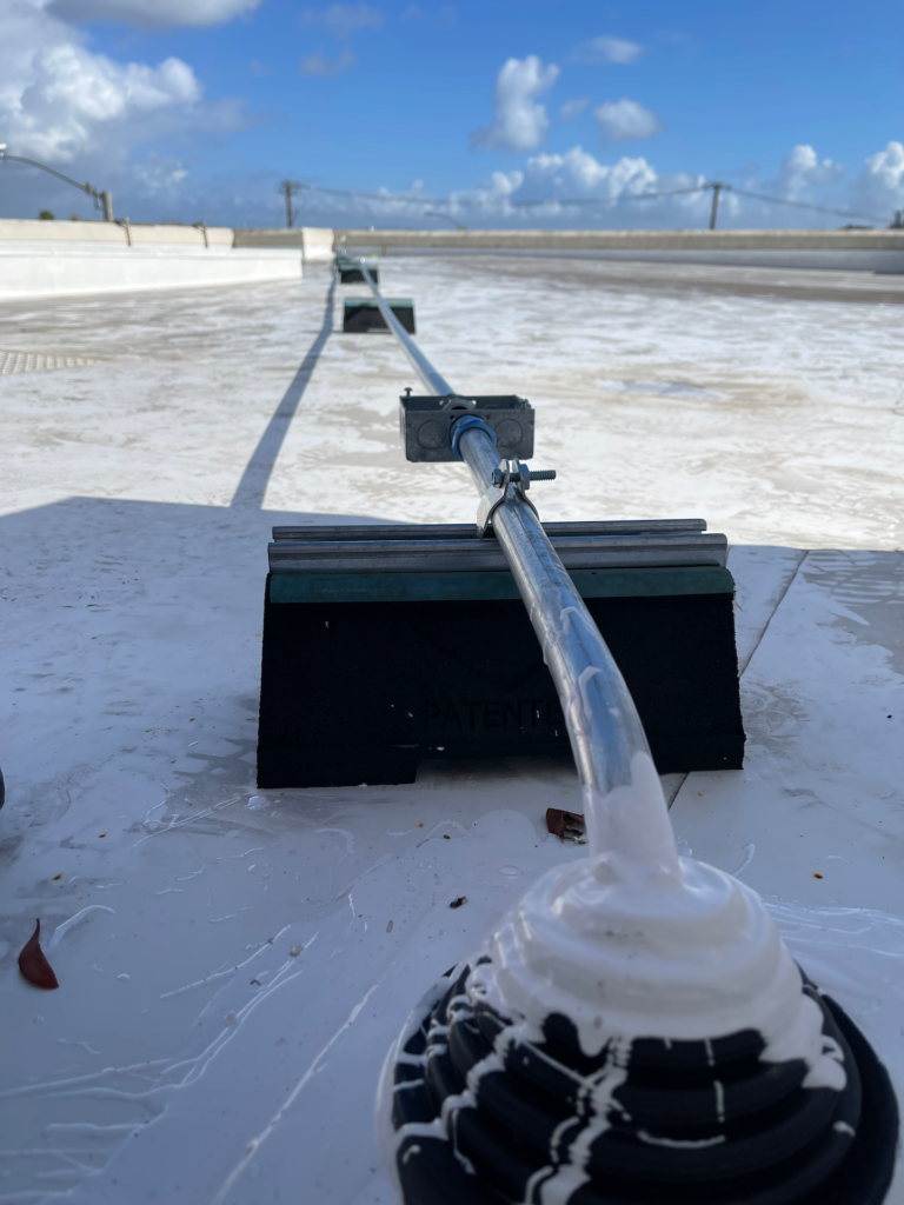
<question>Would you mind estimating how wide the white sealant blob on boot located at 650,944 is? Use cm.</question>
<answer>roughly 9.9 cm</answer>
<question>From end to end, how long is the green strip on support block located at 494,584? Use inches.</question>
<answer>roughly 9.6 in</answer>
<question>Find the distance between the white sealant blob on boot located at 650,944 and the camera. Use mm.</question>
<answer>roughly 366 mm</answer>
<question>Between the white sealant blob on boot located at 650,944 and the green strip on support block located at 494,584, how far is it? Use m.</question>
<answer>roughly 0.292 m</answer>
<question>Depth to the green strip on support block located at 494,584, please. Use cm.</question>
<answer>roughly 63.2 cm</answer>
